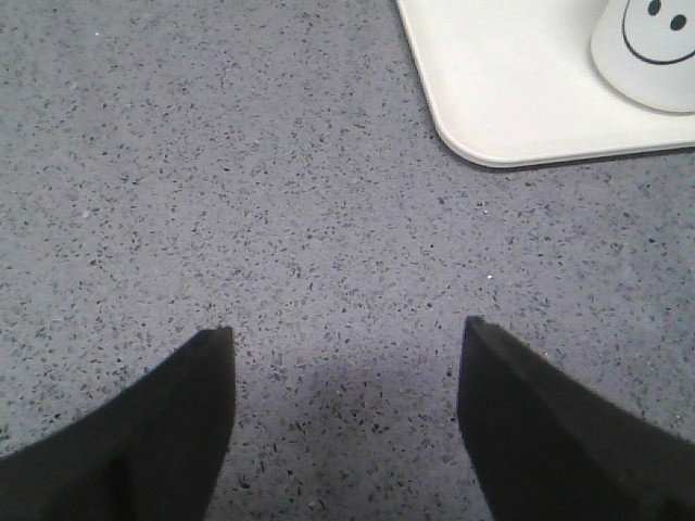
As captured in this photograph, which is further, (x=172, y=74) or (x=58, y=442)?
(x=172, y=74)

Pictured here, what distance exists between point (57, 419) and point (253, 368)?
3.14 inches

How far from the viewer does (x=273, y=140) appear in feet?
0.958

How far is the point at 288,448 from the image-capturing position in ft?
0.712

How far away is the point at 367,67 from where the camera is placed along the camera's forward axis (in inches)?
12.72

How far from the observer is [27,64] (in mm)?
308

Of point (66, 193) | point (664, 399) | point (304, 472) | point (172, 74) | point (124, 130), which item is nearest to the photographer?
point (304, 472)

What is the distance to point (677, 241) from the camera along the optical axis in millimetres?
277

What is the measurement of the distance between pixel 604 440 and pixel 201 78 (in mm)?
292

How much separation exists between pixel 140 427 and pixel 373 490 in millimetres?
158

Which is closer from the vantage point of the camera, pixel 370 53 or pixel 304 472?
pixel 304 472

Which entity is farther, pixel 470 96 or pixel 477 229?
pixel 470 96

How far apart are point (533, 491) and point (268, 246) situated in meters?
0.192

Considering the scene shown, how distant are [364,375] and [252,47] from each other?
20.9 cm

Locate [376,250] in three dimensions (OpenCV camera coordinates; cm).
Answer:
(1.4, 0.7, 26.3)

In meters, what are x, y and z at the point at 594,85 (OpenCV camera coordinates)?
(0.150, -0.092, 0.327)

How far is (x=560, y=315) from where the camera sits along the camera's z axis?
253mm

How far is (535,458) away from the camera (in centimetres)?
8.4

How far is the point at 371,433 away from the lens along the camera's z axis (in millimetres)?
222

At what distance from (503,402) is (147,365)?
17.7 cm

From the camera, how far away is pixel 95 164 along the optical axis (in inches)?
10.93

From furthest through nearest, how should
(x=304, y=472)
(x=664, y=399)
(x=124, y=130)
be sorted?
(x=124, y=130) → (x=664, y=399) → (x=304, y=472)

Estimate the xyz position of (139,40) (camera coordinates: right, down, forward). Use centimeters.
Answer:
(-12.5, -11.8, 32.2)
